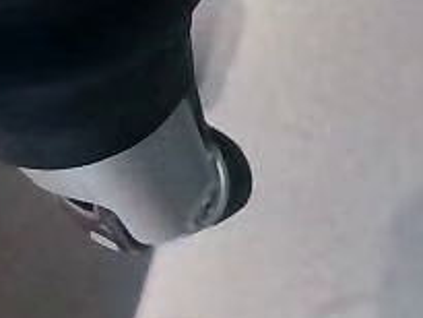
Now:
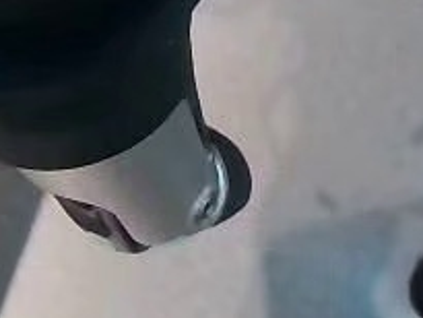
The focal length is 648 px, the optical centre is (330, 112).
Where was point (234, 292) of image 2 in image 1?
[379, 249]
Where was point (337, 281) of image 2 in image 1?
out of view
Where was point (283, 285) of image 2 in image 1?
out of view
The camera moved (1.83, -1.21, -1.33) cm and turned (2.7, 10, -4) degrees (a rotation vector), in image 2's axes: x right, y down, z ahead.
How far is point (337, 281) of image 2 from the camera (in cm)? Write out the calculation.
In image 1: out of view, so can't triangulate
Estimated depth: about 51.3 cm
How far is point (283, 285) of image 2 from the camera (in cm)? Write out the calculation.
In image 1: out of view, so can't triangulate
Estimated depth: about 52.2 cm
